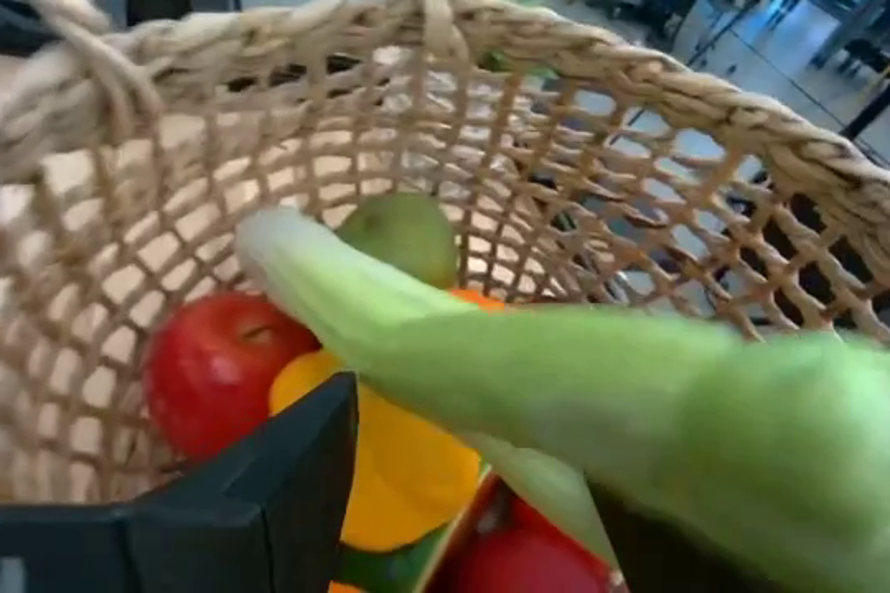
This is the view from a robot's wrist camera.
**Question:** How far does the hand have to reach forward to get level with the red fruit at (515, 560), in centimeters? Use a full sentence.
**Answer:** To be level with the red fruit at (515, 560), the gripper must still advance 7.5 centimeters.

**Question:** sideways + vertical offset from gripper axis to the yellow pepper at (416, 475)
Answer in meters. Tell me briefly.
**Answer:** Move the gripper 0.013 meters left and 0.071 meters down.

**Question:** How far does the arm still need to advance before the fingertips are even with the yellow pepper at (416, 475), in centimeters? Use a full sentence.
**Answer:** In the pointing direction, the distance still to close between the jaws and the yellow pepper at (416, 475) is 6.2 centimeters.

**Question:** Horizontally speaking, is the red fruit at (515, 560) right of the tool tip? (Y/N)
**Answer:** Y

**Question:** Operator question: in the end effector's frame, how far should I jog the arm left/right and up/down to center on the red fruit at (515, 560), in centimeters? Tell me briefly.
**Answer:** Move 2.8 centimeters right and 12.5 centimeters down.

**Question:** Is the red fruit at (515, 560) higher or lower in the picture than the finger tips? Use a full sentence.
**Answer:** In the picture, the red fruit at (515, 560) appears lower than the finger tips.

